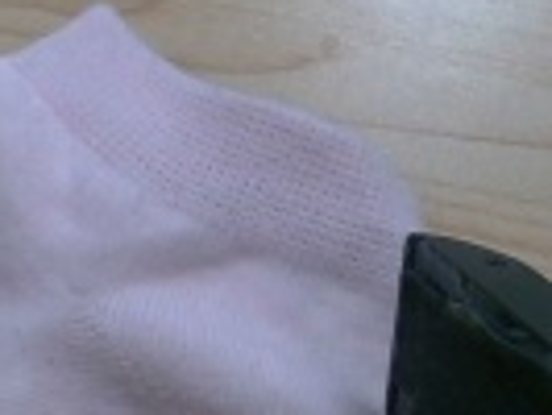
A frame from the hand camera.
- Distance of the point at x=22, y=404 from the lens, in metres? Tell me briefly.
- The point at x=22, y=404 sits 0.096 m from the camera.
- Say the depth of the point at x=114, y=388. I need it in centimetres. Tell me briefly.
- In camera coordinates, the point at x=114, y=388 has a depth of 9.7 cm.
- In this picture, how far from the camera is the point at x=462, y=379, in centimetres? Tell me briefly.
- Looking through the camera, the point at x=462, y=379 is about 8.7 cm away.
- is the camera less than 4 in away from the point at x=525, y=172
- nope
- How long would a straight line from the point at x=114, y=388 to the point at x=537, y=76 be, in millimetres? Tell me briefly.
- The point at x=114, y=388 and the point at x=537, y=76 are 103 mm apart.
